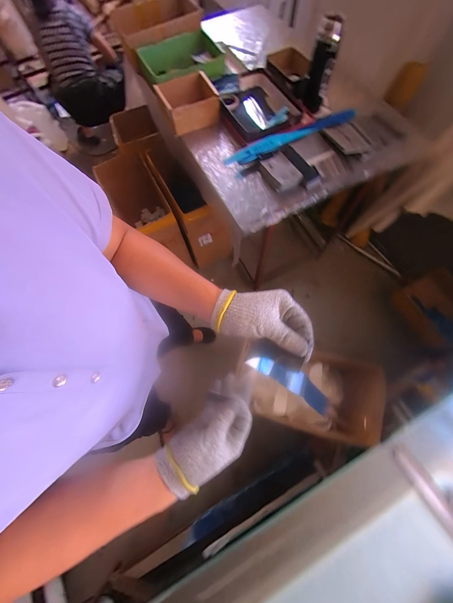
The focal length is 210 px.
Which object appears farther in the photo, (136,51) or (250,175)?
(136,51)

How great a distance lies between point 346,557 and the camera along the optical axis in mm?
409

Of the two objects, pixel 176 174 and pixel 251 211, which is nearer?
pixel 251 211

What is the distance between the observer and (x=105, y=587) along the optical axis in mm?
857

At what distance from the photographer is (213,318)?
27.7cm

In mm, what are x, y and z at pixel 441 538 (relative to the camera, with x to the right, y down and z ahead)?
(397, 438, 395)

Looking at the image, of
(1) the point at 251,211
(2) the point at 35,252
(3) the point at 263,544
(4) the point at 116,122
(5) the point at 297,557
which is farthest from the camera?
(4) the point at 116,122

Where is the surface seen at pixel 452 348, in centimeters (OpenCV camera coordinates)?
(121.3, 25.3, 114.6)

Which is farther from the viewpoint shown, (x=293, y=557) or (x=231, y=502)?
(x=231, y=502)

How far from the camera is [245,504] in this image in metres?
0.97

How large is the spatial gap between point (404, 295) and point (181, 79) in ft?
5.45

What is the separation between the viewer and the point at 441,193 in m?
0.90

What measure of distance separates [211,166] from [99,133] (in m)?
2.01

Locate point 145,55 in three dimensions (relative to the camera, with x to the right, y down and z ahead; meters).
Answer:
(-0.362, -1.106, 0.958)

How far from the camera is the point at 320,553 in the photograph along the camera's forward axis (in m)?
0.39

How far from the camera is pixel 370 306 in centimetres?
147.8

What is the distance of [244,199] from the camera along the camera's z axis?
2.356 feet

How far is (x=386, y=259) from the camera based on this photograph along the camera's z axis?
1.42m

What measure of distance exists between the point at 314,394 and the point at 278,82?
1.16m

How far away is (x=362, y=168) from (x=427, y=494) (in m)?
0.95

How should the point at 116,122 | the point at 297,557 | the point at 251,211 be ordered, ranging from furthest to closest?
the point at 116,122 → the point at 251,211 → the point at 297,557

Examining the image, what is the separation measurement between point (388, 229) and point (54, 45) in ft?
9.45

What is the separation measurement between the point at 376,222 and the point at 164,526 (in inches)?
72.75
